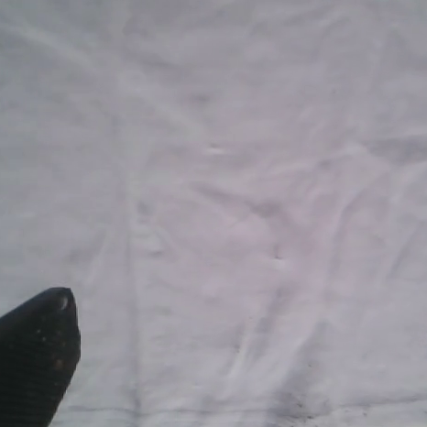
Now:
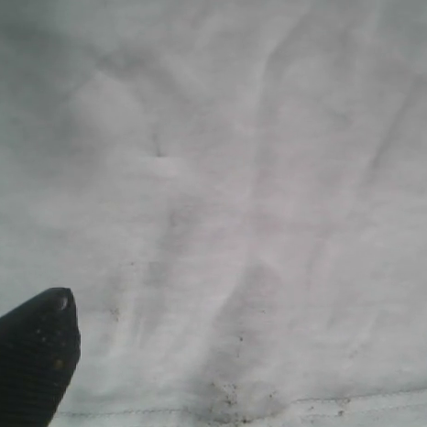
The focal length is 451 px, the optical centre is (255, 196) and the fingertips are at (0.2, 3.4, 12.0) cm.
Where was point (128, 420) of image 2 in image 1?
[234, 416]
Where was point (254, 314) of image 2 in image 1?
[319, 351]
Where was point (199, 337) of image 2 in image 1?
[284, 364]
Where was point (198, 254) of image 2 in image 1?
[290, 313]
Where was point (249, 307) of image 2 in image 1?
[317, 346]
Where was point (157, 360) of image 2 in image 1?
[257, 378]
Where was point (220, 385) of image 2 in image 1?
[295, 394]
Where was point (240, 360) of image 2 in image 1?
[308, 379]
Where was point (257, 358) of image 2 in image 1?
[318, 378]
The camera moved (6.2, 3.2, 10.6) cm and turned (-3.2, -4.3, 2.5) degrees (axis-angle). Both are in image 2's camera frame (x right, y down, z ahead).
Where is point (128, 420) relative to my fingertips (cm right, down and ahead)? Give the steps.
Match in image 1: (234, 416)
Lens distortion: small
With the camera's turn undone = (234, 416) rotated by (3.2, 4.3, -2.5) degrees = (277, 386)
Shift in x = 277 − 128 = 149 px
Pixels from centre = 277 − 255 = 22 px
Depth = (focal length × move right − pixels from centre × move ahead) ÷ shift = (451 × 6.2 − 22 × 10.6) ÷ 149 = (2796.2 − 233.2) ÷ 149 = 2563 ÷ 149 = 17.2 cm
Right of the camera = (x − centre x) × depth ÷ focal length = (128 − 255) × 17.2 ÷ 451 = -4.8 cm
Down from the camera = (y − centre y) × depth ÷ focal length = (420 − 196) × 17.2 ÷ 451 = 8.5 cm
Offset = (right, down, depth) − fingertips = (-4.8, 8.5, 17.2) − (0.2, 3.4, 12.0) = (-5.0, 5.1, 5.2) cm
Would closing now pinch that exact spot? no
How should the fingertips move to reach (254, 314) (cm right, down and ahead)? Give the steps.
Match in image 1: (319, 351)
Lens distortion: small
With the camera's turn undone = (319, 351) rotated by (3.2, 4.3, -2.5) degrees = (359, 322)
Shift in x = 359 − 254 = 105 px
Pixels from centre = 359 − 255 = 104 px
Depth = (focal length × move right − pixels from centre × move ahead) ÷ shift = (451 × 6.2 − 104 × 10.6) ÷ 105 = (2796.2 − 1102.4) ÷ 105 = 1693.8 ÷ 105 = 16.1 cm
Right of the camera = (x − centre x) × depth ÷ focal length = (254 − 255) × 16.1 ÷ 451 = 0.0 cm
Down from the camera = (y − centre y) × depth ÷ focal length = (314 − 196) × 16.1 ÷ 451 = 4.2 cm
Offset = (right, down, depth) − fingertips = (0.0, 4.2, 16.1) − (0.2, 3.4, 12.0) = (-0.2, 0.8, 4.1) cm
Would closing now pinch that exact spot? no
